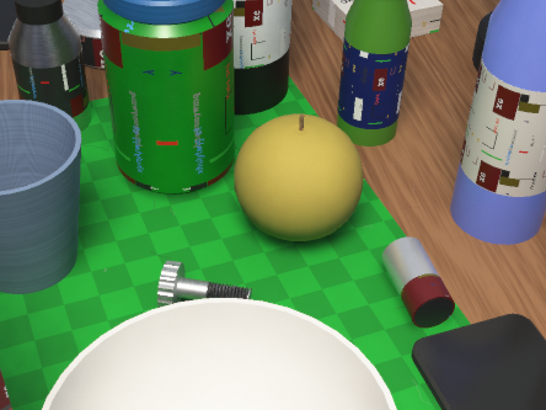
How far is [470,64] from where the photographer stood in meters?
0.72

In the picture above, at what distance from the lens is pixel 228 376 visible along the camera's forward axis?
0.45m

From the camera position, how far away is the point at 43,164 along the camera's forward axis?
534 mm

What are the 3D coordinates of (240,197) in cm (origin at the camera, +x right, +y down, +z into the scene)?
(-2.0, -0.4, 53.4)

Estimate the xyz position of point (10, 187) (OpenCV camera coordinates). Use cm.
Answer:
(-16.0, -1.0, 54.2)

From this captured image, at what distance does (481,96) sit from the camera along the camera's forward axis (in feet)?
1.68

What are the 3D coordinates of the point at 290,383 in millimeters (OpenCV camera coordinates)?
(9, 89, 443)

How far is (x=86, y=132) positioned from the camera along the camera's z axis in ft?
2.09

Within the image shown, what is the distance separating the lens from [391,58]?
58.8cm

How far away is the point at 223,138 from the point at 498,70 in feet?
0.59

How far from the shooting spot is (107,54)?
1.752 ft

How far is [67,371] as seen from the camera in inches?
15.86

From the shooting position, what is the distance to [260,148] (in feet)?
1.71
